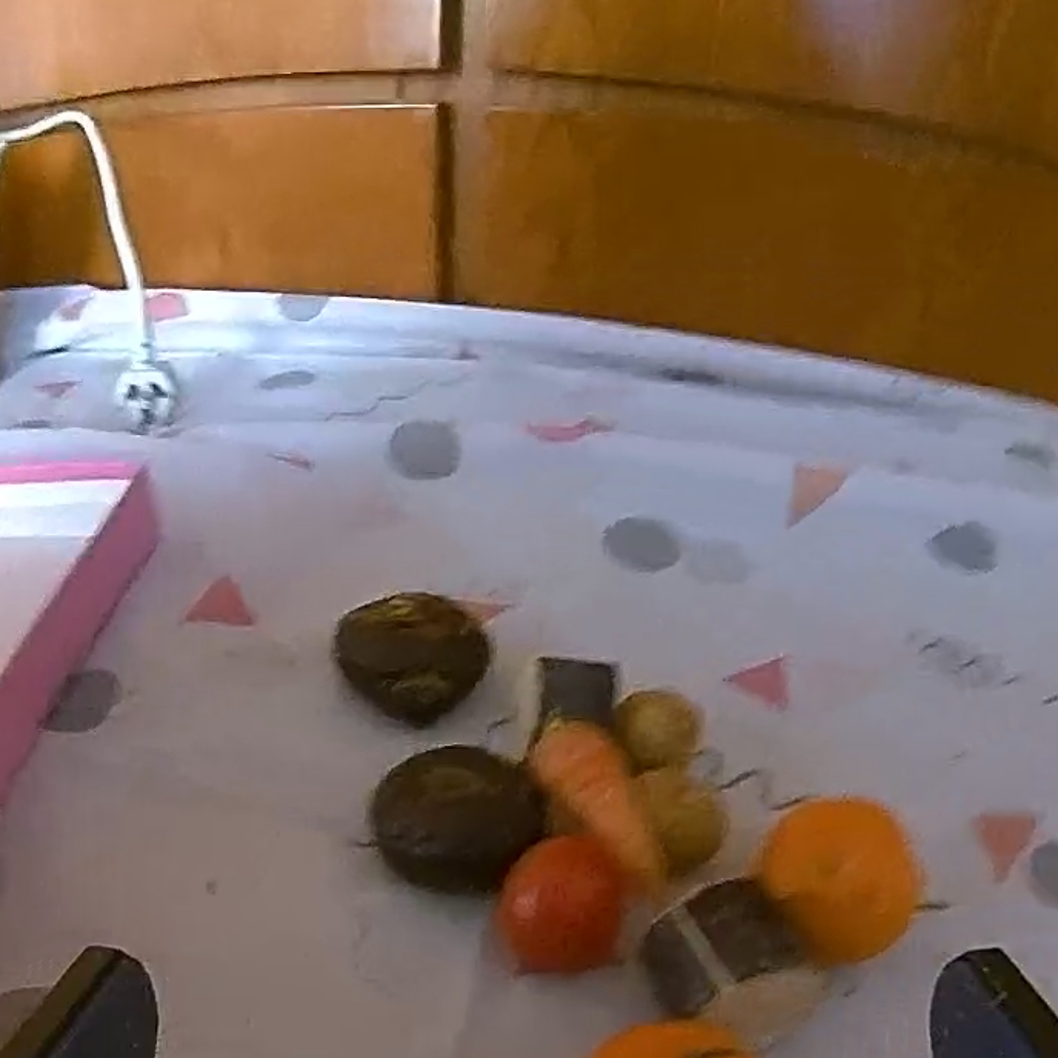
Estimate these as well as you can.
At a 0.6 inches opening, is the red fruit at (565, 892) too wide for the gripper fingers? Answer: yes
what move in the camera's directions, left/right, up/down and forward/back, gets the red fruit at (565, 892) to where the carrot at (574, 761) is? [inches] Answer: right: 0.1 inches; up: 1.0 inches; forward: 1.0 inches
